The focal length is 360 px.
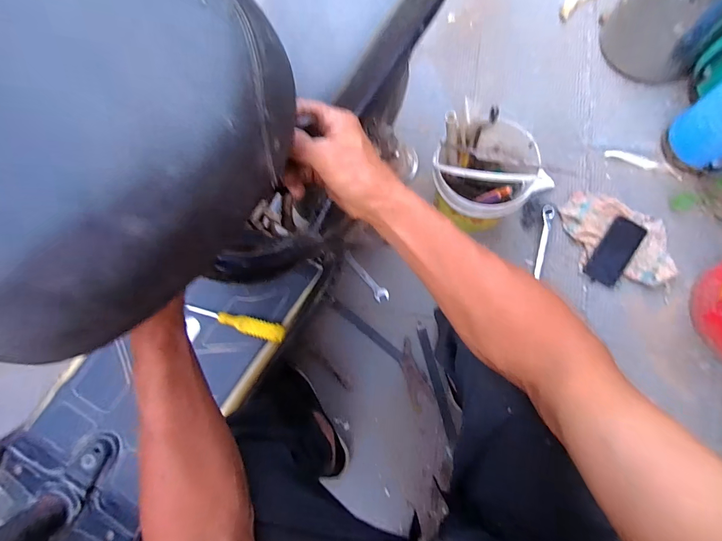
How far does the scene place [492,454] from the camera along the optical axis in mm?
404

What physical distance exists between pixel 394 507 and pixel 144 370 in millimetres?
679

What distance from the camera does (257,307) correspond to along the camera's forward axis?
0.610 m

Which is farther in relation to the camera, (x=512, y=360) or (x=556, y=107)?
(x=556, y=107)

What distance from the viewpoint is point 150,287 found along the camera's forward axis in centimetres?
25.8

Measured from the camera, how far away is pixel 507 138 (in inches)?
32.10

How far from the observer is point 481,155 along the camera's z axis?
753 mm

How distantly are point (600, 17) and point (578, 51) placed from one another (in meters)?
0.123

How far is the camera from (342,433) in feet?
2.743

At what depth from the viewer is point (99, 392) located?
60.7cm

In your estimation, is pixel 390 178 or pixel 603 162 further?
pixel 603 162

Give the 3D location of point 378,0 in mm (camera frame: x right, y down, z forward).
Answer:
(20, -303, 417)

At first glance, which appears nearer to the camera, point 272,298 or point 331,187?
point 331,187

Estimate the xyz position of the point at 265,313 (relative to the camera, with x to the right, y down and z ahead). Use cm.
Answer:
(-15.8, 7.2, 60.6)

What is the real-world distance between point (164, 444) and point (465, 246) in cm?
32.7

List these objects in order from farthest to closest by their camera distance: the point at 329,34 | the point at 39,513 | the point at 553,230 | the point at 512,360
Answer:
the point at 553,230, the point at 39,513, the point at 329,34, the point at 512,360

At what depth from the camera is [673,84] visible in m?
0.975

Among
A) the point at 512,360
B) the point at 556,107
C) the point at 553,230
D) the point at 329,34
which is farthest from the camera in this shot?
the point at 556,107

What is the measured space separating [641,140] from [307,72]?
91.8cm

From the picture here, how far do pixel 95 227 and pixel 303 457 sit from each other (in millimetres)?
436

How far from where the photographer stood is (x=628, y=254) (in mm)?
844

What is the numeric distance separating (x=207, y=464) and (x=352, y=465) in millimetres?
560

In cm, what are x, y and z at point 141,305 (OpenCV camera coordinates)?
(-15.6, 2.6, 26.1)
